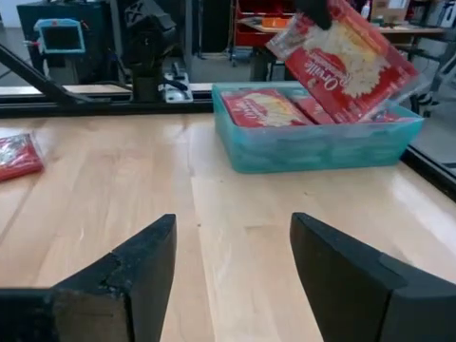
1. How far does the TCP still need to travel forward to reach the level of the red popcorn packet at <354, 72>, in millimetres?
307 millimetres
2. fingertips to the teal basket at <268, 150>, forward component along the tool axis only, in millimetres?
265 millimetres
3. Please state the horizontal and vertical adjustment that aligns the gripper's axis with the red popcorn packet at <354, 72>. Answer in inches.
right: 7.1 inches, up: 1.5 inches
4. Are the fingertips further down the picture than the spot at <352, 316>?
no
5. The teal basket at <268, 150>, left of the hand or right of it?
right
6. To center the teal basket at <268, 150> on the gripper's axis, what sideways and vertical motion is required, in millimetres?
right: 69 millimetres, down: 51 millimetres
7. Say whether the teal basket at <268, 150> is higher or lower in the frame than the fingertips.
higher
